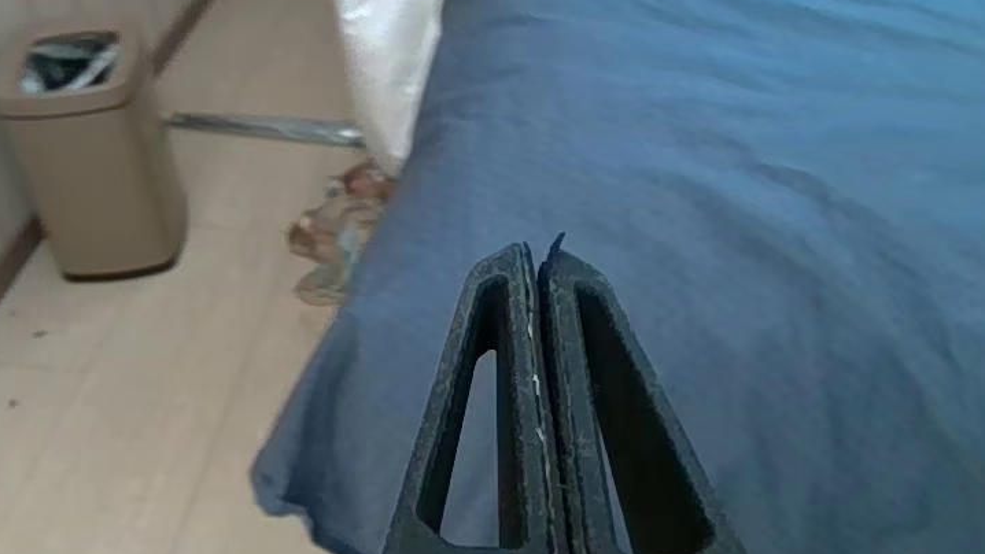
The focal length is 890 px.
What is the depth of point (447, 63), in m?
0.516
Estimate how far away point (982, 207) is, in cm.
40.3
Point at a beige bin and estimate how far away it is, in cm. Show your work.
Position in the image: (85, 133)
Opposite edges: (55, 23), (120, 278)
Apparent span = √((120 − 55)² + (278 − 23)²) = 263 px
Real span ≈ 32.8 cm
Distance from the camera = focal length × real span ÷ apparent span = 890 × 32.8 ÷ 263 = 111.0 cm
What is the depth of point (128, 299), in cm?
115.1
